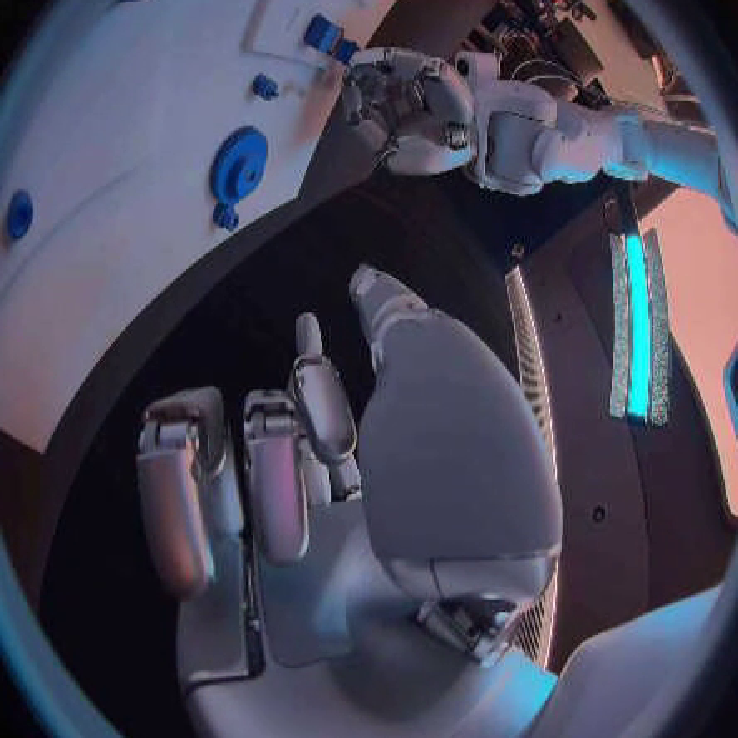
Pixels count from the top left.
Need depth of the point at (527, 228) from the camera. (in m) Leave out the unit.
=> 2.06
How much is the distance from the point at (236, 241) to the point at (494, 248) (m)? Leave out the unit.
=> 2.79
Which is farther away in this picture, the point at (236, 241) or the point at (547, 233)?
=> point at (547, 233)
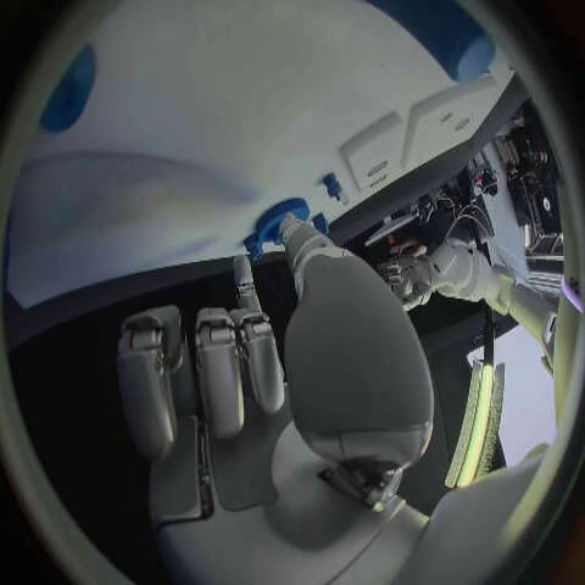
Need depth of the point at (194, 254) from the camera. (in m) Leave out the unit.
=> 0.15
How much is the distance from the point at (267, 150) to the point at (391, 165) (m)? Leave out the unit.
=> 0.15
Which is farther away in this picture, the point at (391, 165) or the point at (161, 212)?
=> point at (391, 165)
